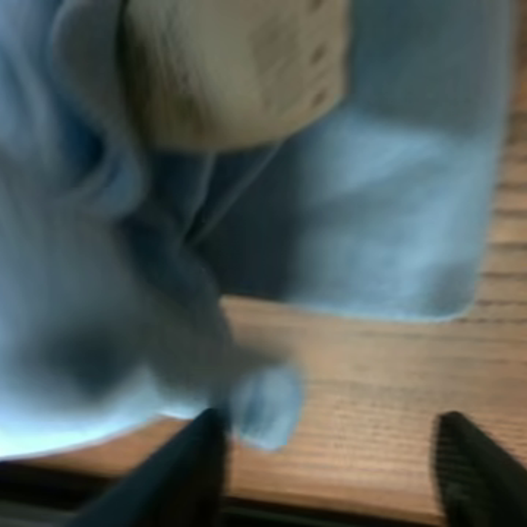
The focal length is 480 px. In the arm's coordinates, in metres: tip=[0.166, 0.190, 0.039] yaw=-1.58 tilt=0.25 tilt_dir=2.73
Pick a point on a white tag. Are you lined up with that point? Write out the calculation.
White tag: at (234, 63)
Spot straight below the gripper: (347, 286)
Error right in the image ≈ -0.019 m
Error up in the image ≈ 0.063 m
Image right, in the arm's axes = (cos(yaw), sin(yaw)) = (cos(-1.58), sin(-1.58)) = (-0.009, -1.000)
Image up, in the arm's axes = (-sin(yaw), cos(yaw)) = (1.000, -0.009)
Move = error right × image right + error up × image up = -0.019 × (-0.009, -1.000) + 0.063 × (1.000, -0.009) = (0.063, 0.018) m
Target = tip + move = (0.166, 0.190) + (0.063, 0.018) = (0.229, 0.208) m
Length of the move = √(0.063² + 0.018²) = 0.066 m
Lined up (within 0.02 m)? 0.066 ≥ 0.02, so no
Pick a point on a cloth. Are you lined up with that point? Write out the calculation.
Cloth: at (62, 242)
Spot straight below the gripper: (347, 286)
Error right in the image ≈ -0.047 m
Error up in the image ≈ 0.039 m
Image right, in the arm's axes = (cos(yaw), sin(yaw)) = (cos(-1.58), sin(-1.58)) = (-0.009, -1.000)
Image up, in the arm's axes = (-sin(yaw), cos(yaw)) = (1.000, -0.009)
Move = error right × image right + error up × image up = -0.047 × (-0.009, -1.000) + 0.039 × (1.000, -0.009) = (0.039, 0.047) m
Target = tip + move = (0.166, 0.190) + (0.039, 0.047) = (0.205, 0.237) m
Length of the move = √(0.039² + 0.047²) = 0.061 m
Lined up (within 0.02 m)? 0.061 ≥ 0.02, so no
